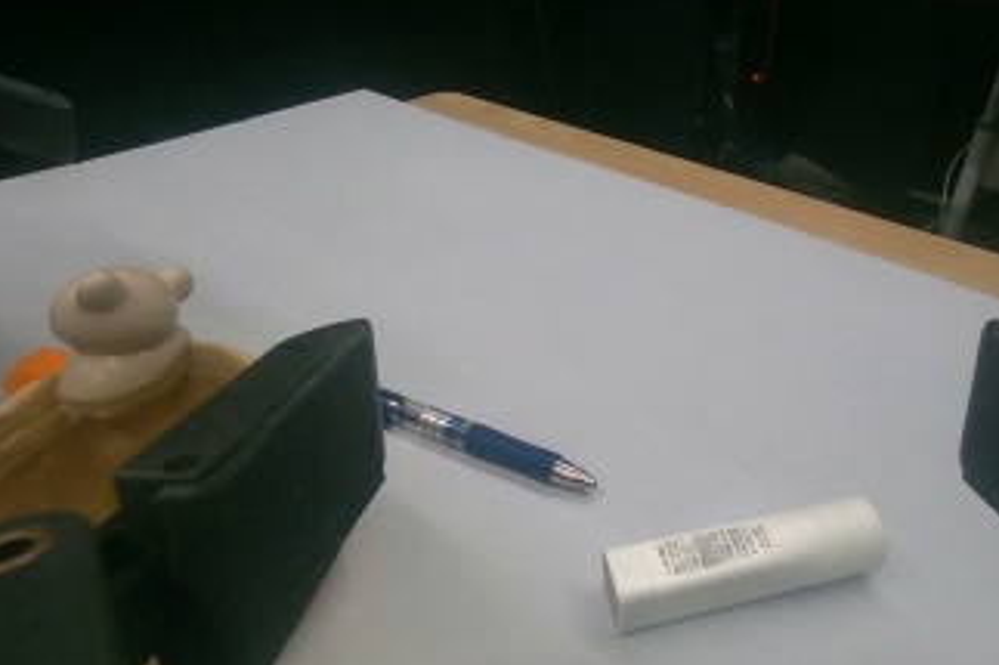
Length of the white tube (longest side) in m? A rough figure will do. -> 0.09 m
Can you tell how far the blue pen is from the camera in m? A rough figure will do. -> 0.26 m
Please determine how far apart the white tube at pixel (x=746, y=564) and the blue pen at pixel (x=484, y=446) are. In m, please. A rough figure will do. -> 0.11 m
